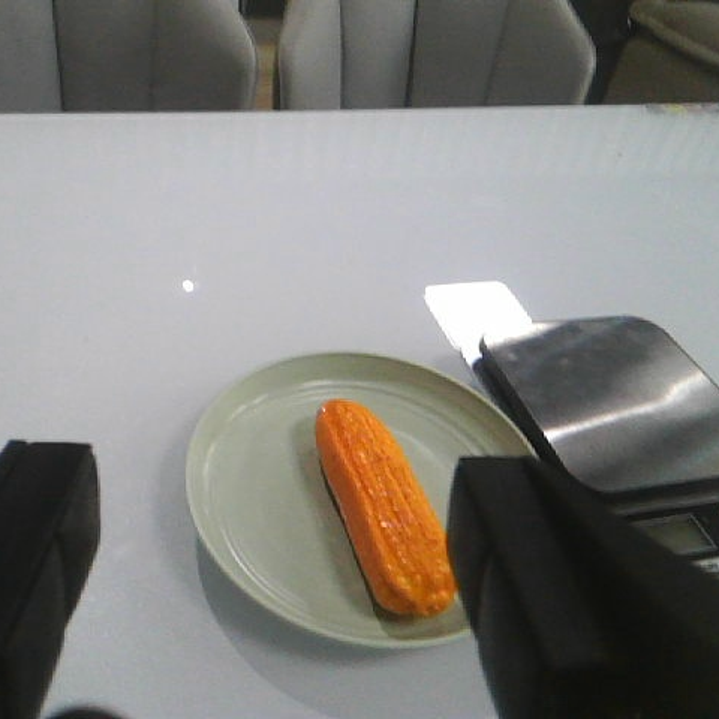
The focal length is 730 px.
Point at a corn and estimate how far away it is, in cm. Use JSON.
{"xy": [384, 505], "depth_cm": 36.4}
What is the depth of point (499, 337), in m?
0.481
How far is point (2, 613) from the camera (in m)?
0.076
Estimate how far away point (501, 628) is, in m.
0.087
